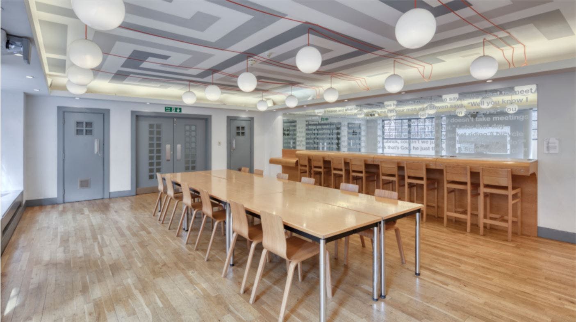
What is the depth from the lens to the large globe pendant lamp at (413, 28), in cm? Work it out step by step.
Edges: (394, 27), (436, 27)
Physical span across the line of sight: about 29.0 cm
Span in the image = 436 - 394 = 42 px
Focal length: about 290 px
Distance = focal length * physical span / span in the image = 290 * 29.0 / 42 = 200.2 cm
